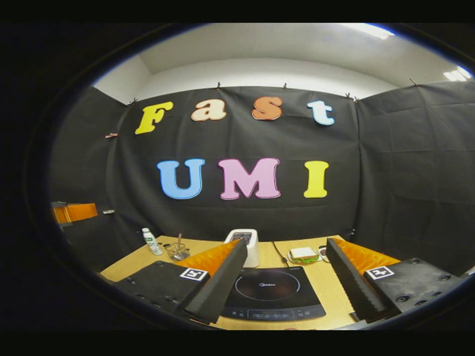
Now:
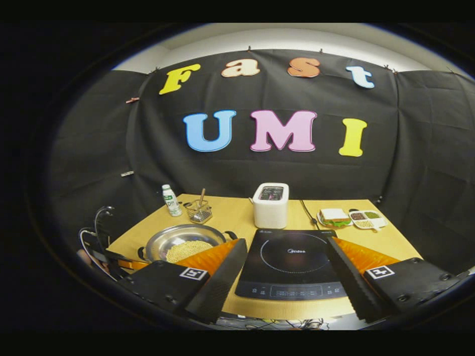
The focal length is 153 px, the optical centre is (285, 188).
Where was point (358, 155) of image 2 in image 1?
[323, 196]
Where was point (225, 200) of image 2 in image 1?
[201, 243]
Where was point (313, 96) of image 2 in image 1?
[275, 141]
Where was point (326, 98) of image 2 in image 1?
[288, 141]
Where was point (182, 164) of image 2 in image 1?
[159, 209]
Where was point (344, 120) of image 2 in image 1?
[306, 164]
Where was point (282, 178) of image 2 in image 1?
[252, 223]
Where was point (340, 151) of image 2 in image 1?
[305, 194]
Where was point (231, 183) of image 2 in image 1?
[205, 228]
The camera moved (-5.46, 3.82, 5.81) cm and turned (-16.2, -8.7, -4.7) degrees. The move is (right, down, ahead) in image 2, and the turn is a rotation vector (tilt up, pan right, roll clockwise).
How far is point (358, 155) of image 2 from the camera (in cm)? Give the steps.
In image 1: (323, 196)
Lens distortion: too large to triangulate
Estimated depth ≈ 82.9 cm
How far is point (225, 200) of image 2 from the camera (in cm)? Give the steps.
In image 1: (201, 243)
Lens distortion: too large to triangulate
Estimated depth ≈ 82.0 cm
